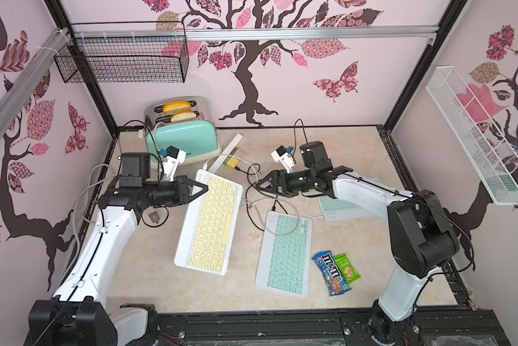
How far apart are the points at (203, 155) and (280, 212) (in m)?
0.349
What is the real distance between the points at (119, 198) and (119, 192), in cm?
1.4
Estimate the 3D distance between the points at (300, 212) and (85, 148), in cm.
80.8
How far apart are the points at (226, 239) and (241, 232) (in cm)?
16.5
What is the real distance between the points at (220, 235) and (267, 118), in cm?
62.6
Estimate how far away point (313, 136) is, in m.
1.213
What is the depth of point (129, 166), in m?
0.622
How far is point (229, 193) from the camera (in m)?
0.805
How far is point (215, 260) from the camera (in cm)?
73.9
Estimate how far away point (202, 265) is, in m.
0.711
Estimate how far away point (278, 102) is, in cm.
119.5
